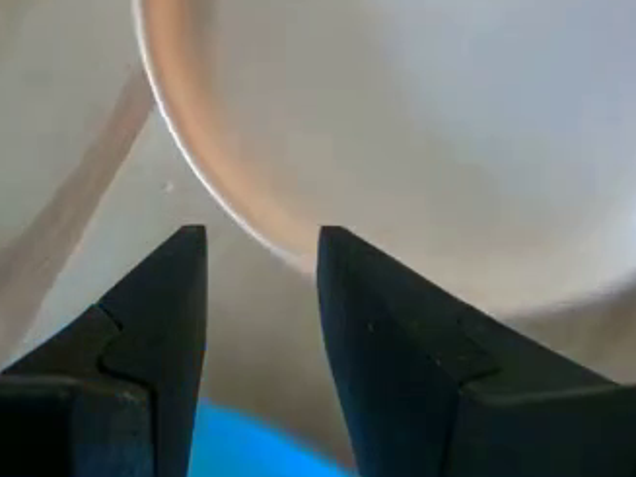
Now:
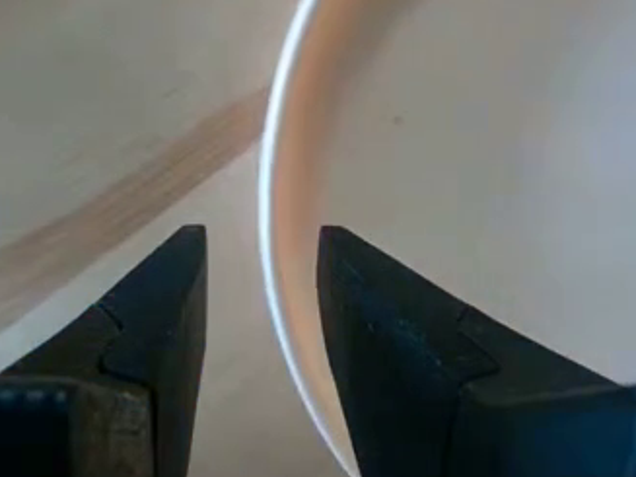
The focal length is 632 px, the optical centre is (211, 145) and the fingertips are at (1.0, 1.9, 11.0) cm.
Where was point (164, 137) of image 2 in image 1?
[105, 106]
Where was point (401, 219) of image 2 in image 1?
[292, 116]
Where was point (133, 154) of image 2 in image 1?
[87, 132]
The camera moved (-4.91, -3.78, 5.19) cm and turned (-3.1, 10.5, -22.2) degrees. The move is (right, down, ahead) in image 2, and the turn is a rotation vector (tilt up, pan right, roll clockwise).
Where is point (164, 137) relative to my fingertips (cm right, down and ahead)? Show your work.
In image 1: (105, 106)
Lens distortion: small
With the camera's turn undone = (105, 106) rotated by (3.1, -10.5, 22.2) degrees = (14, 7)
Shift in x = 14 - 164 = -150 px
Pixels from centre = 14 - 211 = -197 px
Depth = (focal length * move right - pixels from centre * move ahead) / shift = (632 * (-4.91) - (-197) * 5.19) / (-150) = (-3103.12 - (-1022.43)) / (-150) = -2080.69 / (-150) = 13.9 cm
Right of the camera = (x - centre x) * depth / focal length = (164 - 211) * 13.9 / 632 = -1.0 cm
Down from the camera = (y - centre y) * depth / focal length = (137 - 145) * 13.9 / 632 = -0.2 cm
Offset = (right, down, depth) - fingertips = (-1.0, -0.2, 13.9) - (1.0, 1.9, 11.0) = (-2.0, -2.1, 2.9) cm
Would the fingertips close on that exact spot? no
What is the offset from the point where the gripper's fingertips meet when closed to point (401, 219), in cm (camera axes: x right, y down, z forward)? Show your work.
In image 1: (292, 116)
Lens distortion: small
With the camera's turn undone = (292, 116) rotated by (3.1, -10.5, 22.2) degrees = (190, 93)
Shift in x = 190 - 401 = -211 px
Pixels from centre = 190 - 211 = -21 px
Depth = (focal length * move right - pixels from centre * move ahead) / shift = (632 * (-4.91) - (-21) * 5.19) / (-211) = (-3103.12 - (-108.99)) / (-211) = -2994.13 / (-211) = 14.2 cm
Right of the camera = (x - centre x) * depth / focal length = (401 - 211) * 14.2 / 632 = 4.3 cm
Down from the camera = (y - centre y) * depth / focal length = (219 - 145) * 14.2 / 632 = 1.7 cm
Offset = (right, down, depth) - fingertips = (4.3, 1.7, 14.2) - (1.0, 1.9, 11.0) = (3.3, -0.2, 3.2) cm
Would the fingertips close on that exact spot? no
